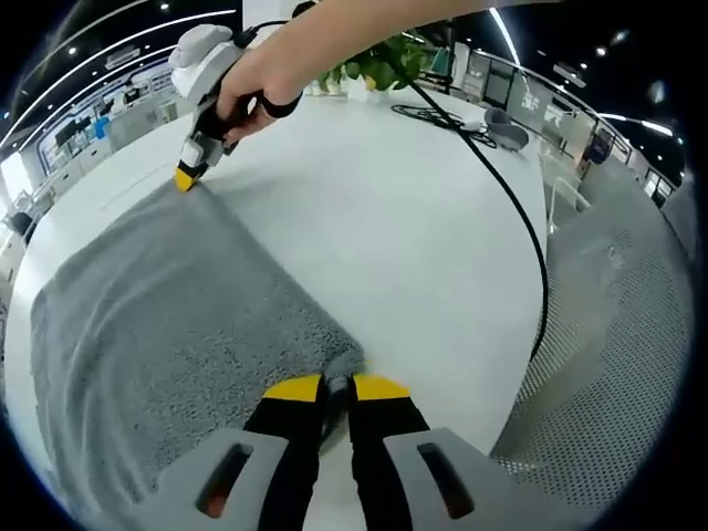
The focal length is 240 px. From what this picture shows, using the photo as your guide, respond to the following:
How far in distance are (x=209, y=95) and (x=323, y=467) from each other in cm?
29.0

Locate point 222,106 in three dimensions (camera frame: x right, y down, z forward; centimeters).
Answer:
(-11.1, -14.8, 15.4)

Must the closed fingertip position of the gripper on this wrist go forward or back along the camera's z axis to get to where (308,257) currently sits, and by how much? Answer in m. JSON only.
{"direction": "forward", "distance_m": 0.053}

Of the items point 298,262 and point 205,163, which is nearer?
point 298,262

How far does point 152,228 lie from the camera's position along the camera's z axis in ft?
0.599

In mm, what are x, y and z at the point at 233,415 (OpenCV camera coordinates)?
(-59, 77, 97)

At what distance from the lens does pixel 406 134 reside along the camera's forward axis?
0.397 metres

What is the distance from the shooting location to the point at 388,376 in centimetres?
12.4

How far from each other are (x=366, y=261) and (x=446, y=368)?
0.318ft

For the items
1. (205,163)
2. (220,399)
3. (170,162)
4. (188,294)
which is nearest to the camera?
(220,399)

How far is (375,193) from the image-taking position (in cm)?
24.0

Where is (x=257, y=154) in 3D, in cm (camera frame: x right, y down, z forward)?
(-13.2, -17.2, 30.4)

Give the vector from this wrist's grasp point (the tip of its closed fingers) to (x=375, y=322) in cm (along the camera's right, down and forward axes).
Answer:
(2.2, -1.6, 2.3)

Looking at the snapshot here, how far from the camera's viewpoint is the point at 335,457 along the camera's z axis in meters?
0.093

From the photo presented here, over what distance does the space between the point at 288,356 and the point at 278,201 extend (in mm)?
157

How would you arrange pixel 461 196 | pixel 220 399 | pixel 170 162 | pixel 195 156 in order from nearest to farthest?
pixel 220 399, pixel 195 156, pixel 461 196, pixel 170 162

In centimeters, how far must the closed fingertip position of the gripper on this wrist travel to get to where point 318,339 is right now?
1.8

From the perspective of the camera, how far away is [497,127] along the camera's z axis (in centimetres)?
44.4

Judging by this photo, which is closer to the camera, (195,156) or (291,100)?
(291,100)

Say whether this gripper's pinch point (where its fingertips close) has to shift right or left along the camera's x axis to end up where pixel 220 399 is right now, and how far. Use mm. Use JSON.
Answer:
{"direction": "left", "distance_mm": 66}

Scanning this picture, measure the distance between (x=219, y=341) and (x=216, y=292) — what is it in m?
0.037

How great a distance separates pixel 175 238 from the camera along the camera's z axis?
0.571ft

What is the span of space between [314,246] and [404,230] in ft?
0.265

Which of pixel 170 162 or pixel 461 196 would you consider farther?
pixel 170 162

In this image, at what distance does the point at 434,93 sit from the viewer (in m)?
1.077

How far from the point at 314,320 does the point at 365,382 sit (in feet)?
0.169

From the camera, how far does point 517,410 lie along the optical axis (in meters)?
0.104
